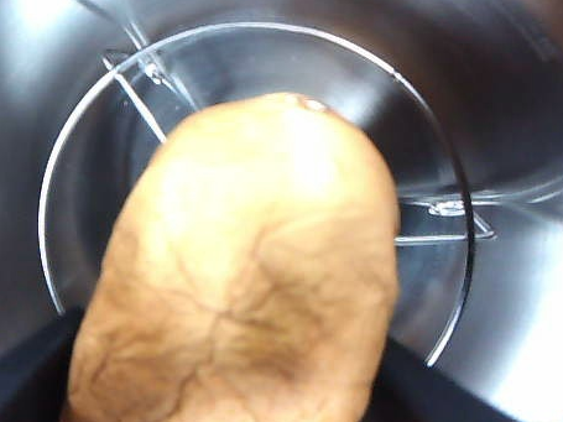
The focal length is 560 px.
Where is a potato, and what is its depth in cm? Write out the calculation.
Position in the image: (233, 305)
Endpoints: (101, 271), (384, 345)
Size in the image = sqrt((384 - 101)**2 + (345 - 271)**2) = 293 px
Actual size ~ 4.3 cm
Depth = focal length * actual size / size in the image = 560 * 4.3 / 293 = 8.2 cm
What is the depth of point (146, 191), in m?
0.082
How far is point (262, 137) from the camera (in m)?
0.082
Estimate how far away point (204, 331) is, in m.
0.077
